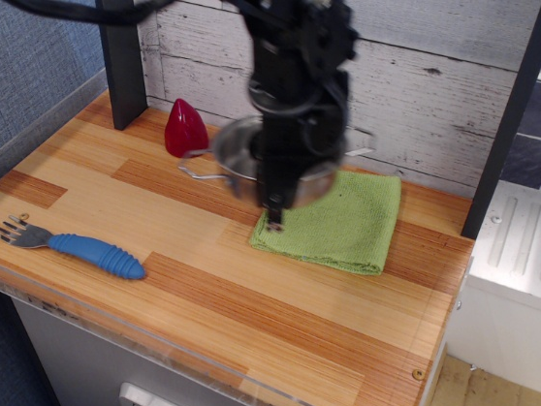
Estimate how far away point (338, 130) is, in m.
0.326
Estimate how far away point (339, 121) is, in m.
0.320
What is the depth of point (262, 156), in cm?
34.9
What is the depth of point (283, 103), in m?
0.309
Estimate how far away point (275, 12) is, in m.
0.244
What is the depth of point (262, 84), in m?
0.313
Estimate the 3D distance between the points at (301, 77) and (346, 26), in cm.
3.5
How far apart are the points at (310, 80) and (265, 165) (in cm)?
6.3
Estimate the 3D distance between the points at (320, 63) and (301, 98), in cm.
2.7
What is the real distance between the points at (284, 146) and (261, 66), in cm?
5.6
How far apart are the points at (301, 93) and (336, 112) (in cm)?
2.2
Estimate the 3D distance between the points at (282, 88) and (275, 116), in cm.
2.2
